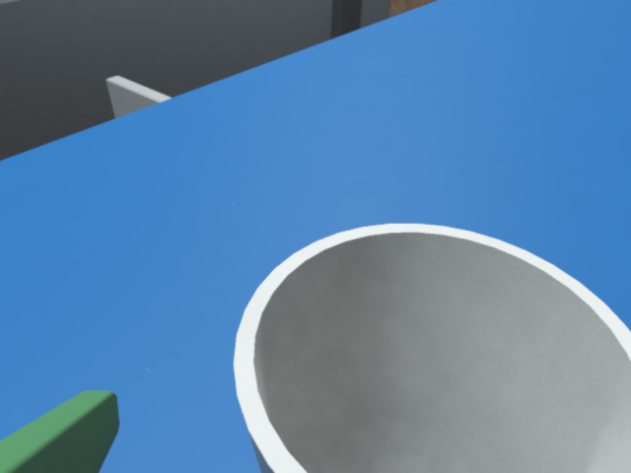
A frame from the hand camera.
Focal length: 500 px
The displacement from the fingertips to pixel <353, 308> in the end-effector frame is 0.1 centimeters right, 1.5 centimeters up and 1.8 centimeters forward.
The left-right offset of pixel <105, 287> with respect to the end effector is 10.6 centimeters left.
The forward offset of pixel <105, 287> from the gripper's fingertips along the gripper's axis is 13.0 centimeters.
